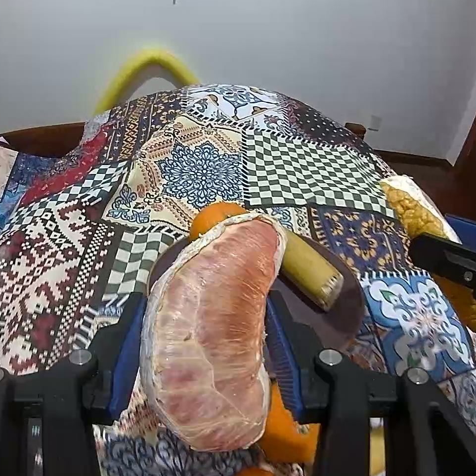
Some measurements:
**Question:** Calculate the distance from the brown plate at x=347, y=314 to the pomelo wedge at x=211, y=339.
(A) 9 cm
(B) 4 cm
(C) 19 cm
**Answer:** (C) 19 cm

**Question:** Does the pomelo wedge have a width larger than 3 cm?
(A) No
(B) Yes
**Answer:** (B) Yes

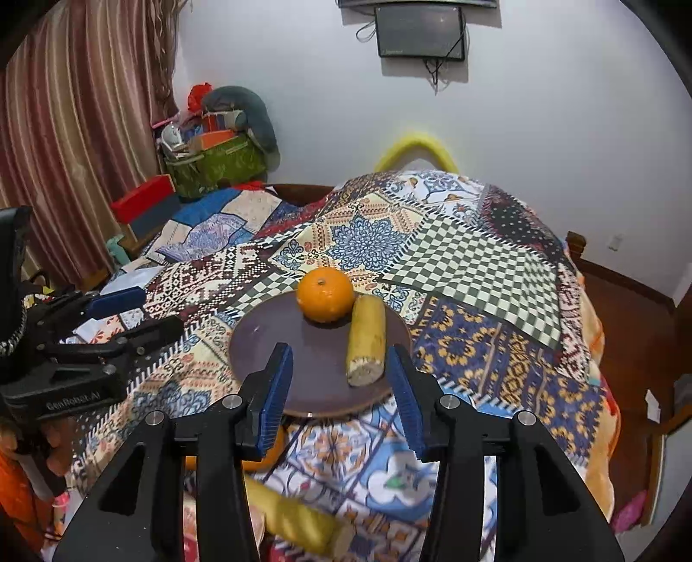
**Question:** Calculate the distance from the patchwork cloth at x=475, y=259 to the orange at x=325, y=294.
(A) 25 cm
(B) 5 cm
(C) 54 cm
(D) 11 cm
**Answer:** (A) 25 cm

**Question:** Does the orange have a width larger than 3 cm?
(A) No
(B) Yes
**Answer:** (B) Yes

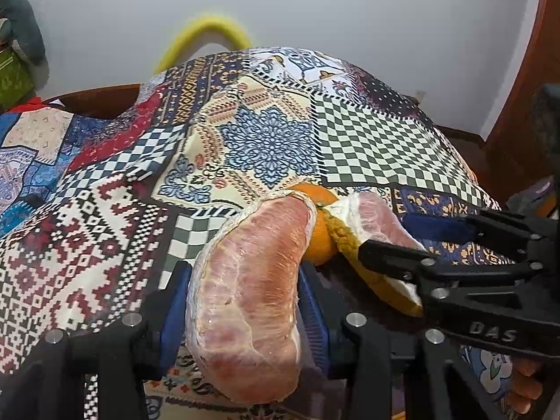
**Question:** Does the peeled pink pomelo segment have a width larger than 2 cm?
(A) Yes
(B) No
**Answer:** (A) Yes

